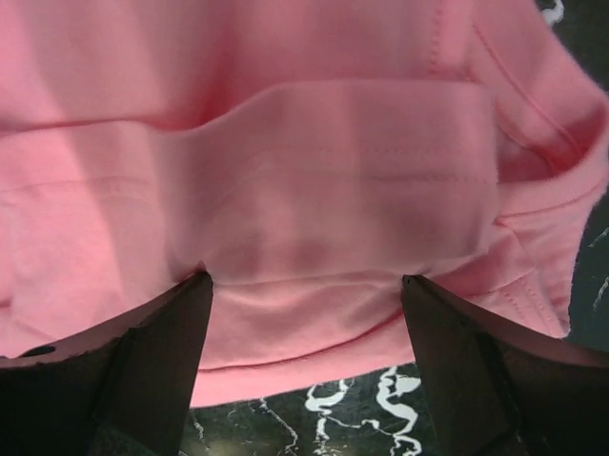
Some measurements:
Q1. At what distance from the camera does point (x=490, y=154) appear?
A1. 0.111 metres.

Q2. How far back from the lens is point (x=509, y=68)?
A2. 0.103 metres.

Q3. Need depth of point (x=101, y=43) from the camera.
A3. 0.105 metres.

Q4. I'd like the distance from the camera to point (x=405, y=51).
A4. 0.103 metres.

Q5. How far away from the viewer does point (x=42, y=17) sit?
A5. 0.102 metres.

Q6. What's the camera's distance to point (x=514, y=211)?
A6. 0.120 metres.

